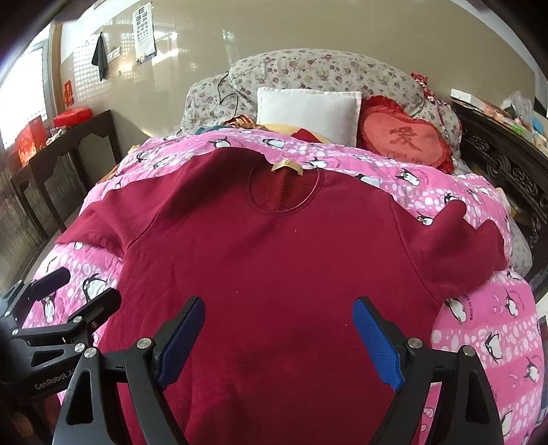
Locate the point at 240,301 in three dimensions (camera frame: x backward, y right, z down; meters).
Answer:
(-0.205, -0.035, 0.058)

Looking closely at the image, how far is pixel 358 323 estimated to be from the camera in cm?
10.5

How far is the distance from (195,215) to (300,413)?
0.832 feet

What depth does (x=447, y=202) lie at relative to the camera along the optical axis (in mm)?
290

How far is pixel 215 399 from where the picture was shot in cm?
13.9

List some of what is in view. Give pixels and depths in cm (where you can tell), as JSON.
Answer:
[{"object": "red sweater", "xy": [274, 260], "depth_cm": 22.4}, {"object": "penguin quilt", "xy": [486, 329]}]

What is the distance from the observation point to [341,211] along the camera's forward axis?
0.26m

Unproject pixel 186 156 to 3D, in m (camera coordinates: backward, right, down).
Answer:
(-0.349, -0.166, -0.162)

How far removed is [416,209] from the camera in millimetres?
293

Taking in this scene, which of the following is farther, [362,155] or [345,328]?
[362,155]

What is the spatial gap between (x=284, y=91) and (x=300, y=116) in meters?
0.17

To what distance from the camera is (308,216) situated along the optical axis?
257 millimetres

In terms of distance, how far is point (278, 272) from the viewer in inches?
8.42

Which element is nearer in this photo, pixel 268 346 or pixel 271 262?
pixel 268 346

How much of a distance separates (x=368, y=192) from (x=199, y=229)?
9.16 inches

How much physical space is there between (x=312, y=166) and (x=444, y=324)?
1.040 ft

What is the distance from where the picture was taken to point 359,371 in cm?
14.6

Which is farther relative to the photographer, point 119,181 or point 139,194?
point 119,181
